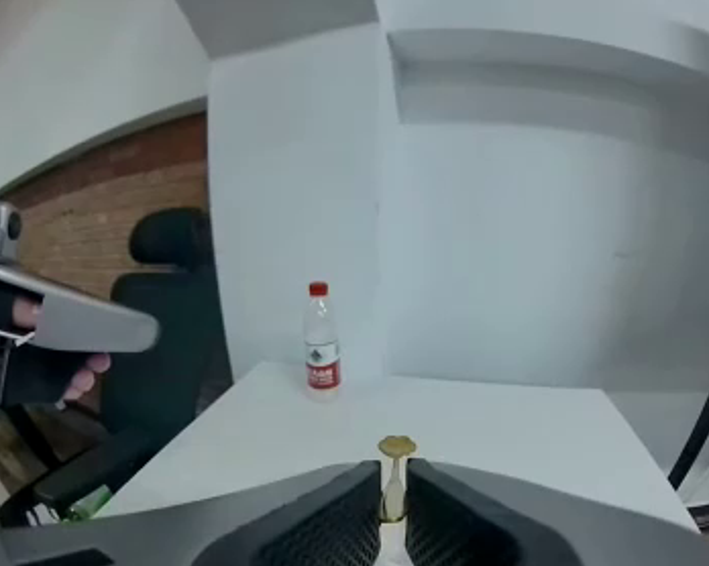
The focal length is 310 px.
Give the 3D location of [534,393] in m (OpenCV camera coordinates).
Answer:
(0.367, 0.226, 0.541)

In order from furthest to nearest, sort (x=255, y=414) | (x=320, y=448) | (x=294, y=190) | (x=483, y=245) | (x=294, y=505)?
(x=483, y=245) > (x=294, y=190) > (x=255, y=414) > (x=320, y=448) > (x=294, y=505)

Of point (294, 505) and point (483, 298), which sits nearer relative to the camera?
point (294, 505)

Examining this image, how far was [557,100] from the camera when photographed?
57.4 centimetres

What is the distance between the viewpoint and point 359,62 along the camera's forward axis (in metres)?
0.530

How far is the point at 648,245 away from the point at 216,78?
111.1 centimetres

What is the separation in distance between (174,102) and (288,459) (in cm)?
93.7

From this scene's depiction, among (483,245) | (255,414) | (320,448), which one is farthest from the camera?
(483,245)

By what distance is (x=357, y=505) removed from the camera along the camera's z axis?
0.084 meters

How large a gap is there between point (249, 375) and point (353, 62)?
690 mm

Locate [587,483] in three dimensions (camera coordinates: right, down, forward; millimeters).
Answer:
(325, 283, 310)

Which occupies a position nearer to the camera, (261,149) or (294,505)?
(294,505)

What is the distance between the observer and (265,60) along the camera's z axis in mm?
584

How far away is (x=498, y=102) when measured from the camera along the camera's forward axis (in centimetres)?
61.9

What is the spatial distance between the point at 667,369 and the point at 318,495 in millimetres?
1055

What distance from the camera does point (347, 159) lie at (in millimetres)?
582

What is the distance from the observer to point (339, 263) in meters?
0.636

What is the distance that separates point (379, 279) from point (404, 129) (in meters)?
0.378

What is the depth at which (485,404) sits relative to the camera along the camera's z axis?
529 mm

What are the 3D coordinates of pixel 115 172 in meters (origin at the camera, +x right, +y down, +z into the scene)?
(-0.940, -0.441, 1.043)

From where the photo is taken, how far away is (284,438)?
47.0 cm

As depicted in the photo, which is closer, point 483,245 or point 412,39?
point 412,39

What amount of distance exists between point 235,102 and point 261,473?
2.372 ft
